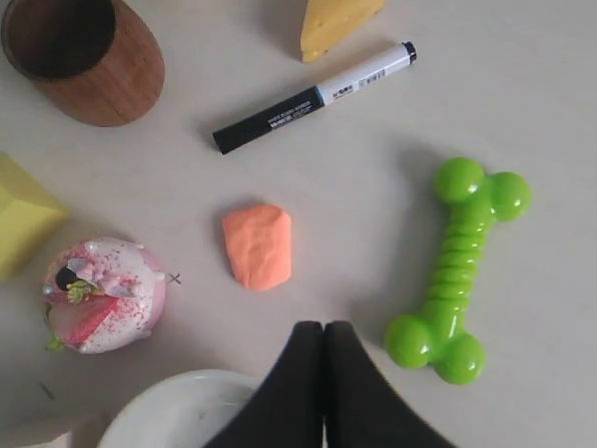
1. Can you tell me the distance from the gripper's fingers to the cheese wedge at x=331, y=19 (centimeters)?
25.6cm
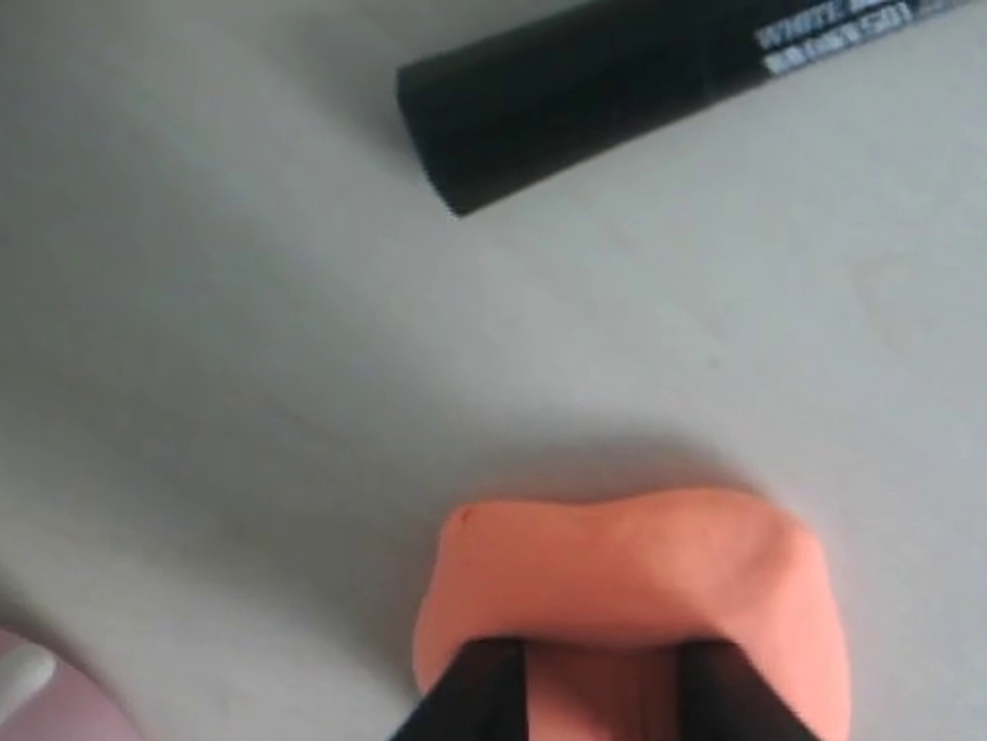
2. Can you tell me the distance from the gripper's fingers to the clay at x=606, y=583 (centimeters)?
1.8cm
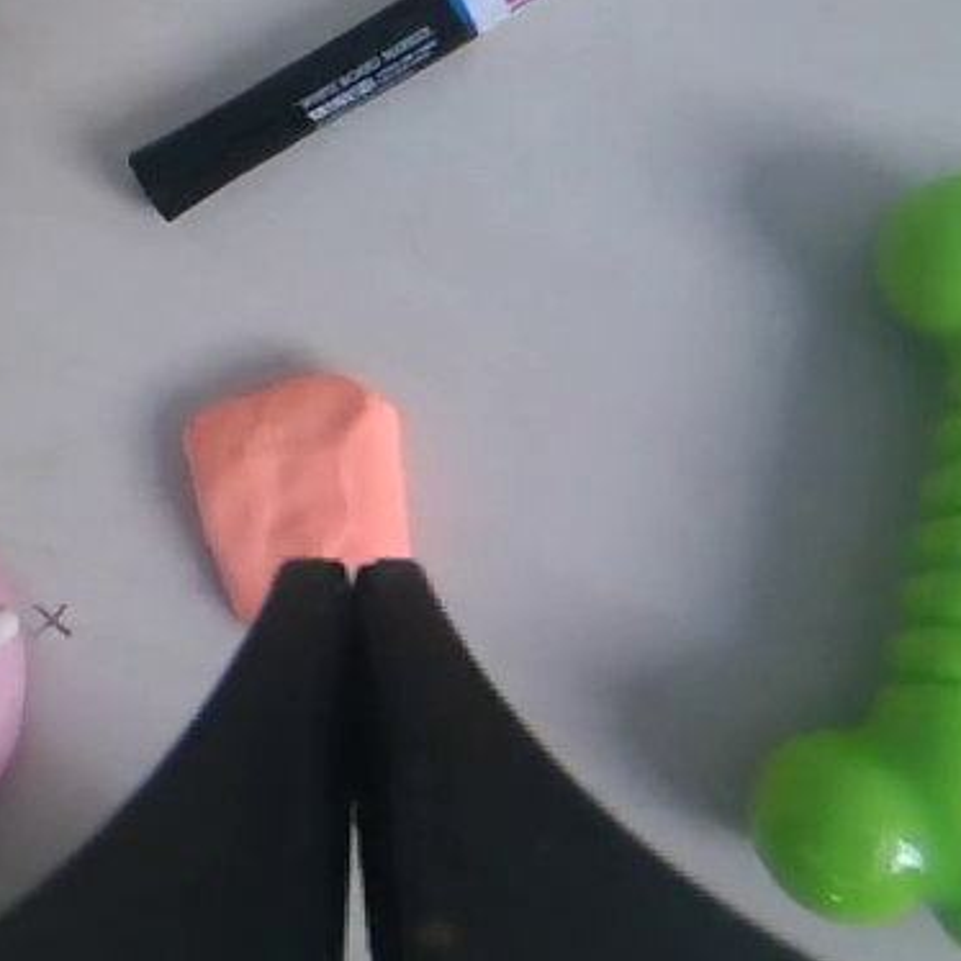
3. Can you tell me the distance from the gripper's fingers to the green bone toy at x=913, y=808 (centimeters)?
14.3cm
